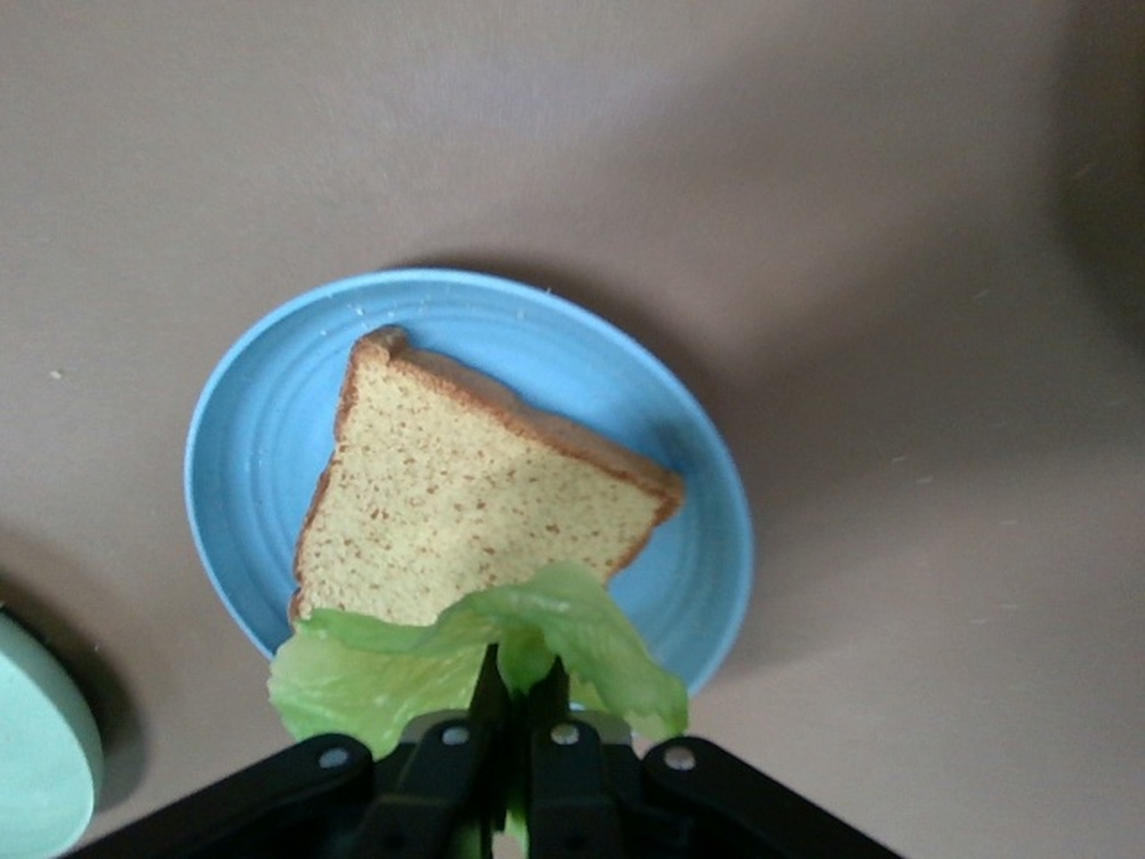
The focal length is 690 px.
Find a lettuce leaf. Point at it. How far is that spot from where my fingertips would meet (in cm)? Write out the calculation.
Where the fingertips would meet: pixel (531, 684), depth: about 16.4 cm
Lettuce leaf: pixel (355, 675), depth: about 16.3 cm
Forward = object depth - fingertip depth = 16.3 - 16.4 = -0.1 cm
Right of the fingertips: about -4.2 cm
Down from the fingertips: about -0.2 cm
Distance = sqrt(forward^2 + right^2 + down^2) = sqrt((-0.1)^2 + (-4.2)^2 + (-0.2)^2) = 4.2 cm
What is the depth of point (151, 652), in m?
0.334
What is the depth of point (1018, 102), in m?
0.183
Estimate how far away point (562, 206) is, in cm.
21.5
